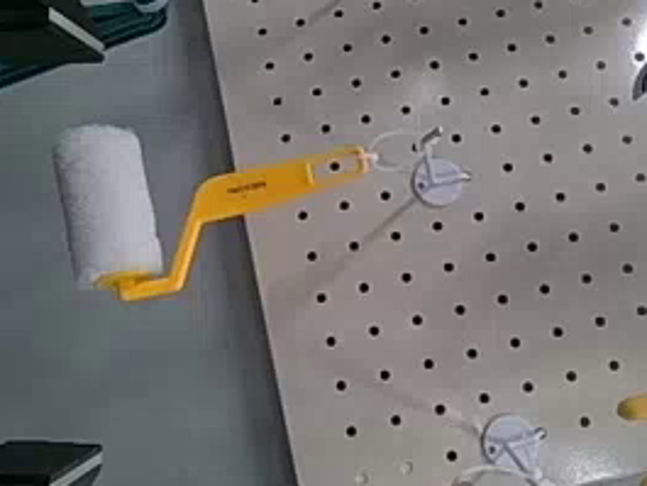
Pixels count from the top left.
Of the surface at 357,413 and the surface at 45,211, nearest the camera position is the surface at 357,413.
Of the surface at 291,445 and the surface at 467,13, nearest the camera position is the surface at 291,445.
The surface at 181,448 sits 371 mm from the camera.
